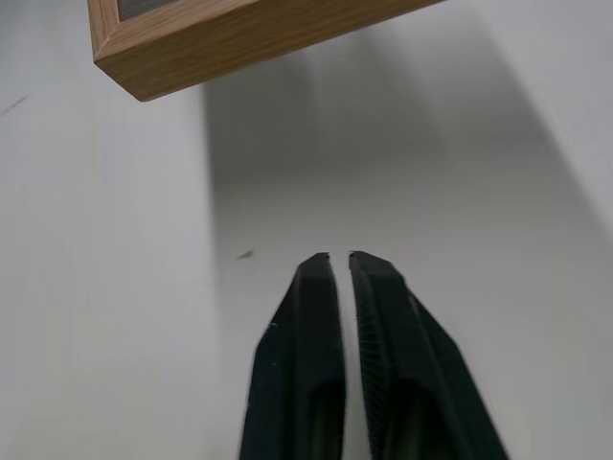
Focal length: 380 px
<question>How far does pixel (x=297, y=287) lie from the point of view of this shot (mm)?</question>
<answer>76 mm.</answer>
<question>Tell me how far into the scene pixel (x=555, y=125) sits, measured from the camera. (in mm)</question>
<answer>148 mm.</answer>
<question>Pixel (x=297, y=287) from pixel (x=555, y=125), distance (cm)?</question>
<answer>Around 13 cm.</answer>
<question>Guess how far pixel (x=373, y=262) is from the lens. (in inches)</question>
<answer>4 in.</answer>
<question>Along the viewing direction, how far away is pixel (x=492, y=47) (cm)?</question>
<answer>16 cm.</answer>
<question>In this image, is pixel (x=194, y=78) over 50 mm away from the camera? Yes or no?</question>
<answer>yes</answer>
